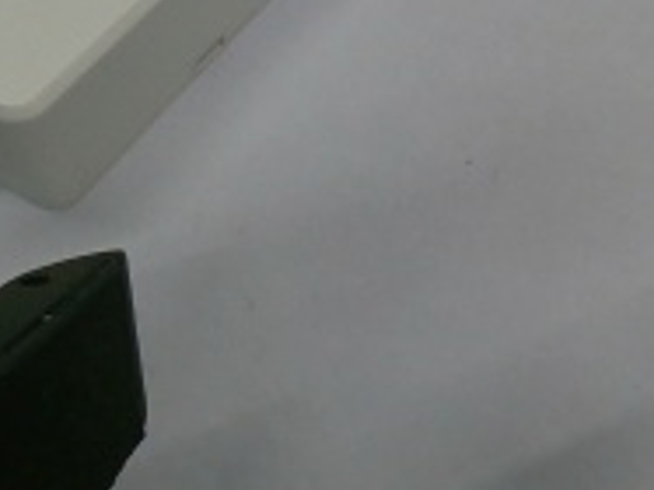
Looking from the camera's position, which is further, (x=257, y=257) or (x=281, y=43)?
(x=281, y=43)

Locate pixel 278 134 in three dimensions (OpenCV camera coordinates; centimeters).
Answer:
(-0.8, -2.0, 14.2)

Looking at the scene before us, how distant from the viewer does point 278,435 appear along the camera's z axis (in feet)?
0.383

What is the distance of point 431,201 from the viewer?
0.450ft

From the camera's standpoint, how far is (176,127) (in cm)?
14.0

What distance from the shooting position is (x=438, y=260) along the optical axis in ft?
0.433

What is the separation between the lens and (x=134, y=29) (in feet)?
0.399

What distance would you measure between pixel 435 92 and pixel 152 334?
0.070 metres

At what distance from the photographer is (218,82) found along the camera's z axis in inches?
5.74

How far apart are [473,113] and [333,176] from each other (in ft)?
0.104

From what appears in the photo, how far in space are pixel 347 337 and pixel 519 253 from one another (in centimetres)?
3.5

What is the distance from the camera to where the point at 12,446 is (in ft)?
0.235

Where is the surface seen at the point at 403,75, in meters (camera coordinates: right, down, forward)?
(0.016, -0.033, 0.150)

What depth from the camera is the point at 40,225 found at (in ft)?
0.428

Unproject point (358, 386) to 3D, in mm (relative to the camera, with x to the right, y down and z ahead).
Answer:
(5, 23, 121)

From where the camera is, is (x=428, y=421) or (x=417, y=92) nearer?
(x=428, y=421)

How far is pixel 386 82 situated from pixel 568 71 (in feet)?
0.128

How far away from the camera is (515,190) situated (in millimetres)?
139

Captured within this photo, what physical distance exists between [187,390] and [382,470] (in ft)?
0.106

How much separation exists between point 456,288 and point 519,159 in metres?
0.031
